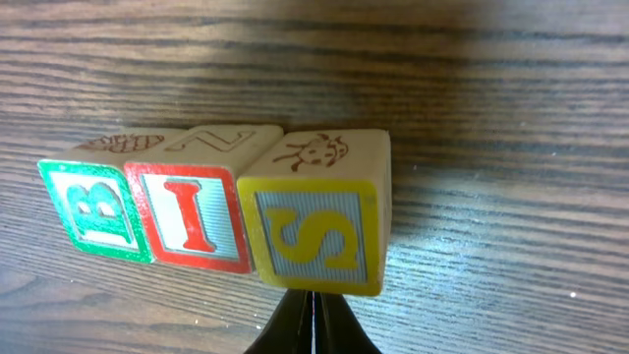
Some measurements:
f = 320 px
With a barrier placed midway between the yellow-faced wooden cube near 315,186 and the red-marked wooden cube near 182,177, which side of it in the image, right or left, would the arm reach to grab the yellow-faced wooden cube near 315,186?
Right
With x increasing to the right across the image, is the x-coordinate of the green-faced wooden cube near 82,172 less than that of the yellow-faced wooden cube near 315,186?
Yes
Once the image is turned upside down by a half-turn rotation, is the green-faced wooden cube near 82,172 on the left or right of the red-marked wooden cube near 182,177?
Right
